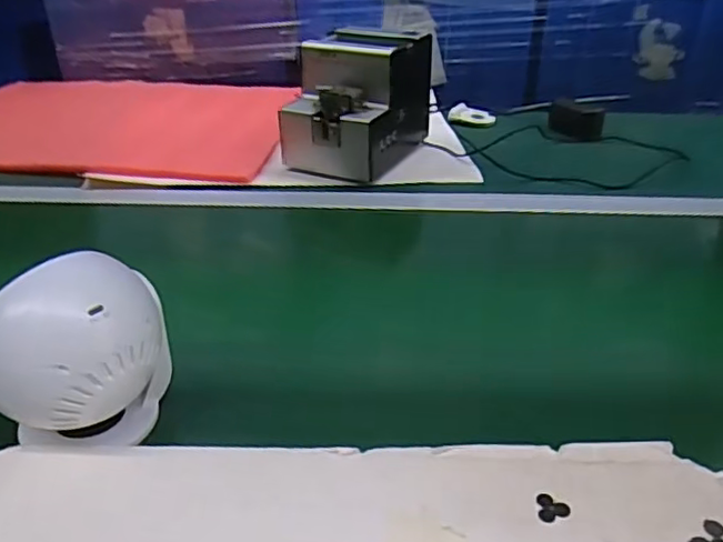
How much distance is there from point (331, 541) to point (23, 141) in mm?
720

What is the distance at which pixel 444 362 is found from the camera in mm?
1243

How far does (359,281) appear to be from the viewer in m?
1.251

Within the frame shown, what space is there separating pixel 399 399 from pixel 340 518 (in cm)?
87.8

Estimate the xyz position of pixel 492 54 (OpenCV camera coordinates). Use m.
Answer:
(0.225, -0.371, 1.133)

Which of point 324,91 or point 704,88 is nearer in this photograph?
point 324,91

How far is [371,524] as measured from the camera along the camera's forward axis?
363mm

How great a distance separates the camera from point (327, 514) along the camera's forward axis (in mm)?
366

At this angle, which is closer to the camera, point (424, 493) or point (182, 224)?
point (424, 493)

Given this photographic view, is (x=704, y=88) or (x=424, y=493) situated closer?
(x=424, y=493)

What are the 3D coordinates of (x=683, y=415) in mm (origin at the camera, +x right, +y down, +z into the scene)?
(513, 231, 1052)

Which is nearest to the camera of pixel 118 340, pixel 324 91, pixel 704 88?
pixel 118 340

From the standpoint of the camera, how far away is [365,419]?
1.228 metres

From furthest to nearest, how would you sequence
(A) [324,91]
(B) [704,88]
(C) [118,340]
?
1. (B) [704,88]
2. (A) [324,91]
3. (C) [118,340]

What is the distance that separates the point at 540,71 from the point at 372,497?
37.81 inches

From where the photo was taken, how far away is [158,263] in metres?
1.198

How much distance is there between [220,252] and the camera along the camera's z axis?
1.227 m

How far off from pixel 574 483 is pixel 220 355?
0.919 meters

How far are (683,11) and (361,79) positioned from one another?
62.8 cm

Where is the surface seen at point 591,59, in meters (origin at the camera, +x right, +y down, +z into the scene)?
(0.395, -0.364, 1.134)

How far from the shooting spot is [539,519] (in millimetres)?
372

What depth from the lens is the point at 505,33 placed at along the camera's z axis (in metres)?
1.114

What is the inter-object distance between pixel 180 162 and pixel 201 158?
0.027 metres
